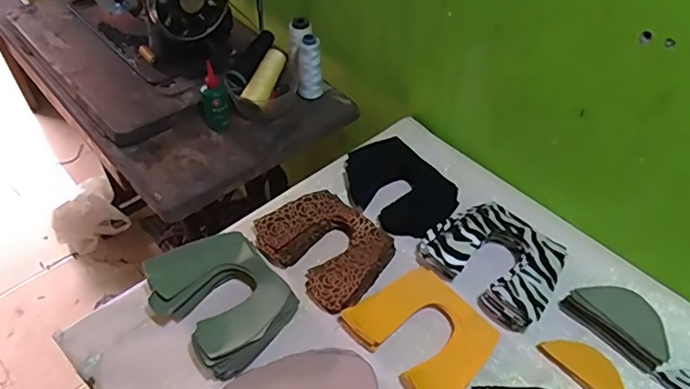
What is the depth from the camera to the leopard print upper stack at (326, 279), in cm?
70.3
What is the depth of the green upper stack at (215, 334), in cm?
63.4
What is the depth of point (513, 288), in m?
0.656
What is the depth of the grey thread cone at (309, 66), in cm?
90.8
